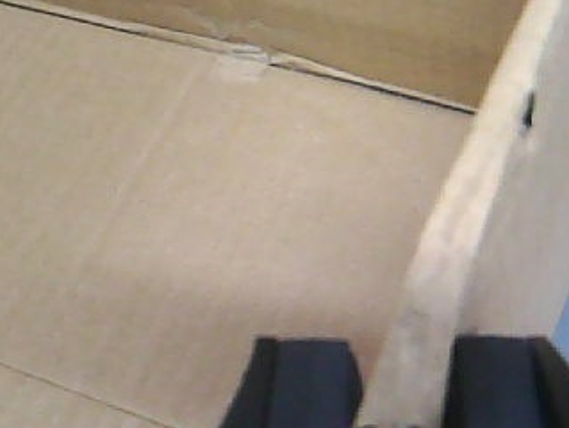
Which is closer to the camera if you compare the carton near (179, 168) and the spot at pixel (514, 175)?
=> The spot at pixel (514, 175).
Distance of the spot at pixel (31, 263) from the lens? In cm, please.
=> 34.2cm.
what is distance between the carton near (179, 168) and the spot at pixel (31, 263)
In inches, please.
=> 2.5in.
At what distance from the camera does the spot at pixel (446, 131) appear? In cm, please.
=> 34.8cm.
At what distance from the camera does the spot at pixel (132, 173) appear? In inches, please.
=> 14.0in.
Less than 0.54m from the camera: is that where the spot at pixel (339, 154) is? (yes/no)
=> Yes.
